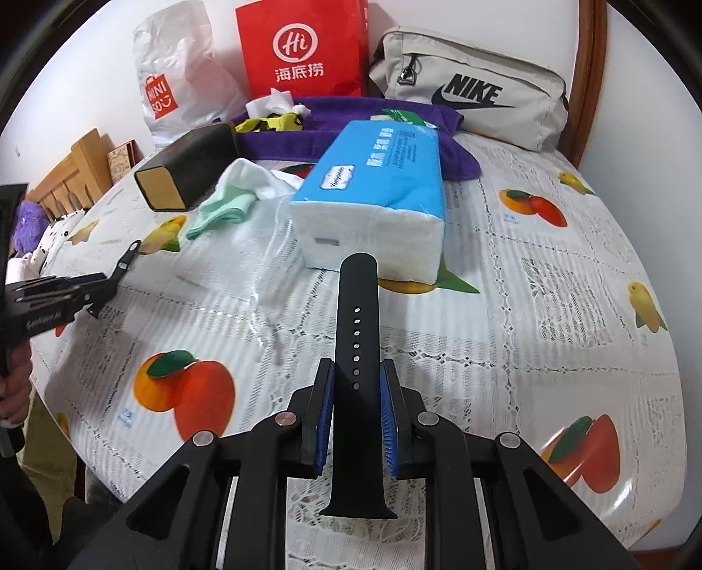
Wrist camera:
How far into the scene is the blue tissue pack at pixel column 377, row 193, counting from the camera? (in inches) 5 in
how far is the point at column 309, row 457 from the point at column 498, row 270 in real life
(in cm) 18 cm
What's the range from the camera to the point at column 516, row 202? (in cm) 23 cm
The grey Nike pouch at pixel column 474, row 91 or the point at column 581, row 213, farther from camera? The grey Nike pouch at pixel column 474, row 91
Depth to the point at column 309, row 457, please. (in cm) 6 cm
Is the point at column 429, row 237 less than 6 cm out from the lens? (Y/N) N
